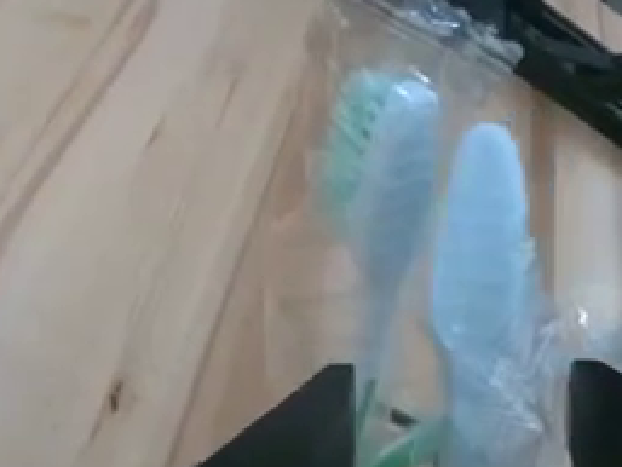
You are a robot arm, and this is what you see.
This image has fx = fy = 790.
Question: How far apart, point to point, are the surface at (20, 151) and the surface at (134, 143)? Answer in centimetres.
Answer: approximately 4cm

Question: Distance, the surface at (47, 332) to the surface at (315, 90)? Answer in centimetres.
Answer: approximately 19cm

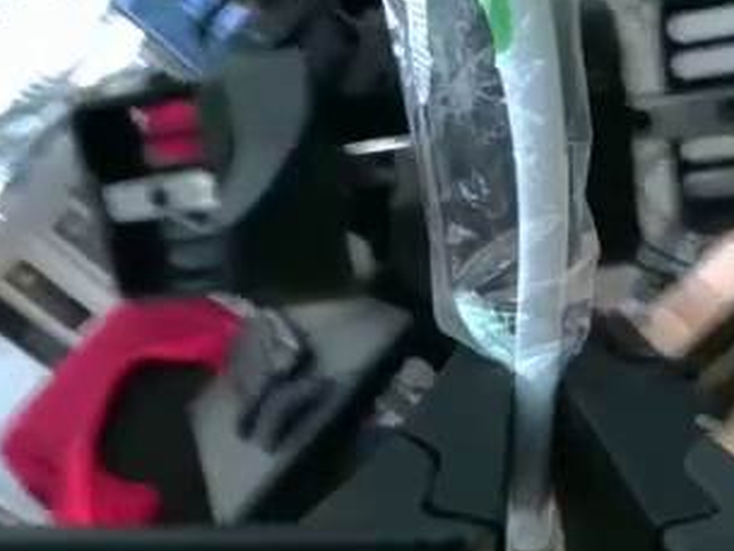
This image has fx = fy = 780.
Question: How far apart, point to point, are the surface at (128, 294) and the surface at (701, 458)? Answer in centimetres.
Answer: approximately 18cm

Question: Distance, the surface at (39, 357) to the surface at (302, 419)? Answer in centimetres.
Answer: approximately 368cm

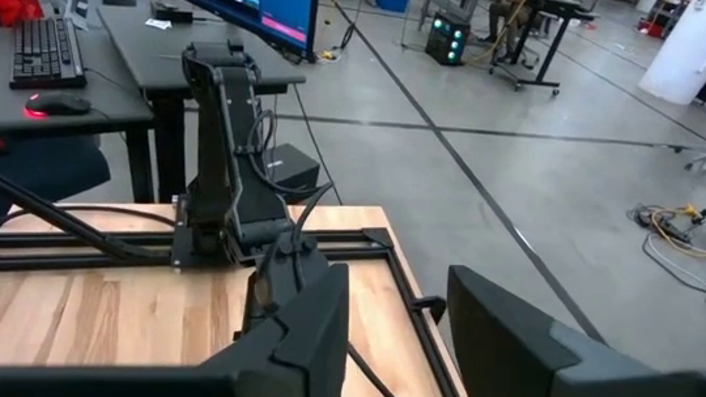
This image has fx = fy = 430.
Question: How far apart, point to point, are the surface at (473, 26) and the surface at (416, 265)? Answer in centimetres.
Answer: approximately 474cm

Question: Distance, the surface at (337, 195) to the surface at (467, 145)? Answer in centimetres.
Answer: approximately 147cm

